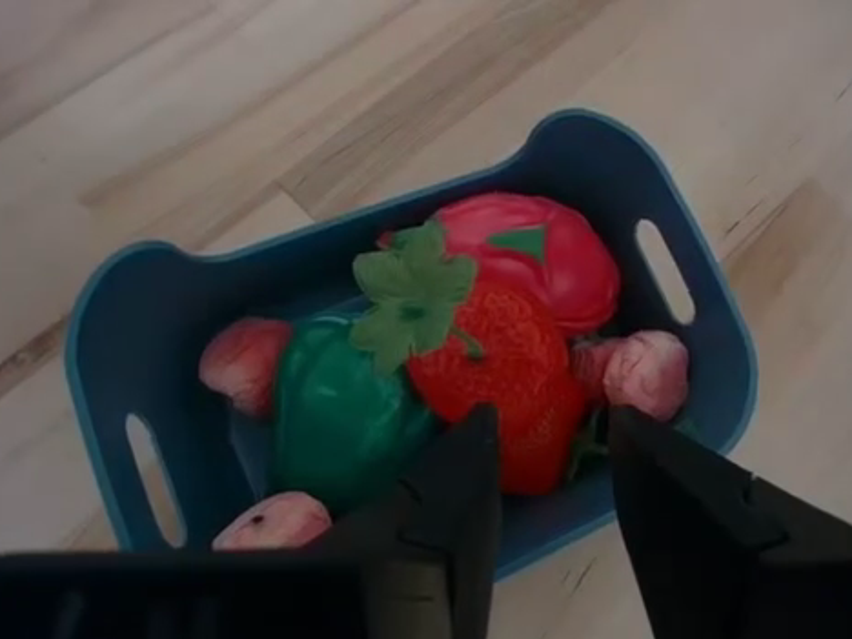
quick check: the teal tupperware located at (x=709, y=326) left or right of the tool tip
Right.

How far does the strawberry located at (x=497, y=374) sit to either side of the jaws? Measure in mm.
Left 11 millimeters.

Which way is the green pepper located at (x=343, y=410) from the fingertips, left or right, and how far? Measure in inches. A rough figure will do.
Left 2 inches.

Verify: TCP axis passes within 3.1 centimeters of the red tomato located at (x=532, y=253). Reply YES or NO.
YES.

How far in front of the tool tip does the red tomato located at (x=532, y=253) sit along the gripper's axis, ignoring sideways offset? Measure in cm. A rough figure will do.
6 centimeters.

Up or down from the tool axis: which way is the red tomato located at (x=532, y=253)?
Up.

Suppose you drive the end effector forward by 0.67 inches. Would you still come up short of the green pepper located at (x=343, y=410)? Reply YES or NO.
YES.

